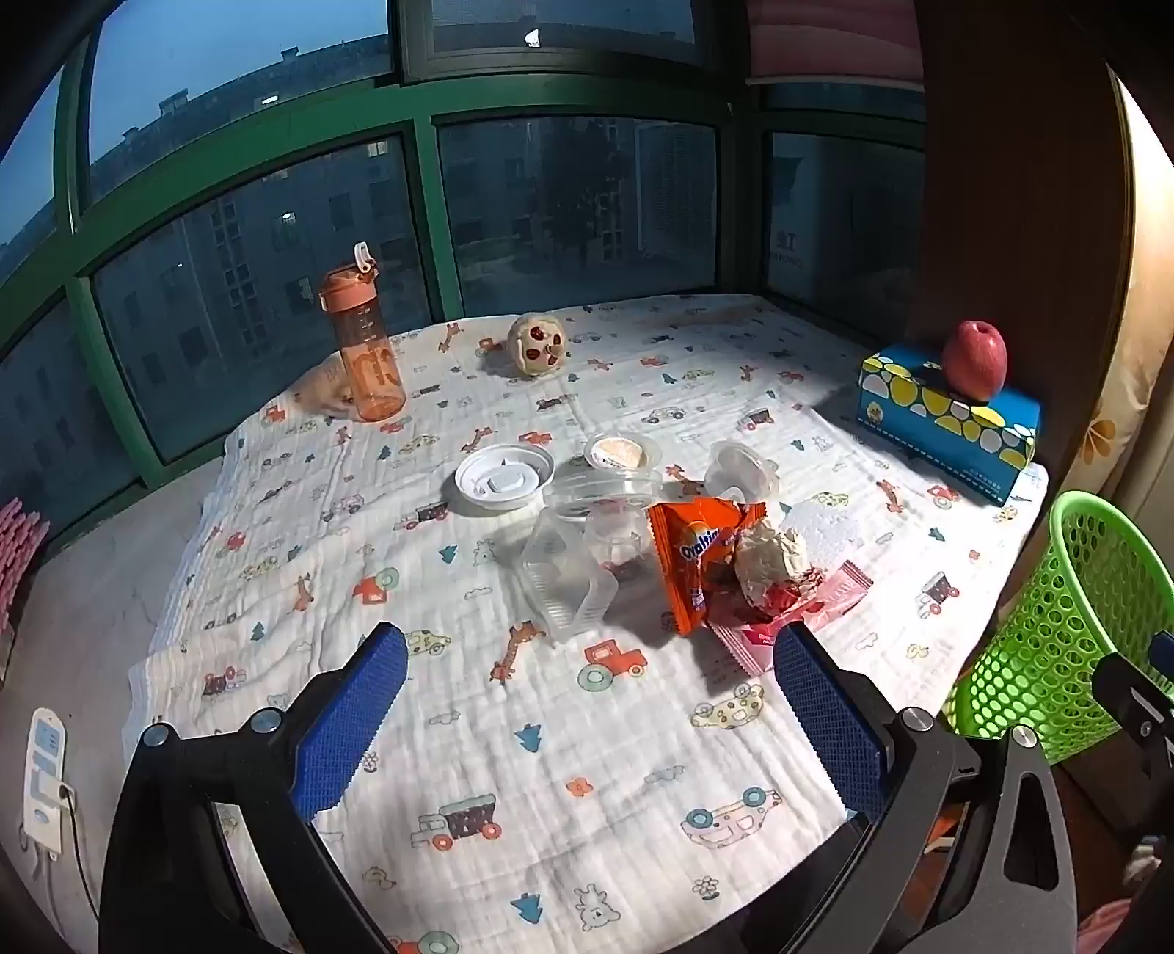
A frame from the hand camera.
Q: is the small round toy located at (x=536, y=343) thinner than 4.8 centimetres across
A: no
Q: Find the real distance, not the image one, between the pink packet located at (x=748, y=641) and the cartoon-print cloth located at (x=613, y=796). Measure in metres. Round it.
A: My estimate is 0.12 metres.
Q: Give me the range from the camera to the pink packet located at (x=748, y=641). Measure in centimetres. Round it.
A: The pink packet located at (x=748, y=641) sits about 26 centimetres away.
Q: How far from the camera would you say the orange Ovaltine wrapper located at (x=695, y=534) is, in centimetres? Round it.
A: Depth: 26 centimetres.
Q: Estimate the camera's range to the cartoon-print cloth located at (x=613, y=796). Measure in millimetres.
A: 210 millimetres.
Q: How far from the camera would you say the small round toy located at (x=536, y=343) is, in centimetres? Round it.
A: Approximately 58 centimetres.
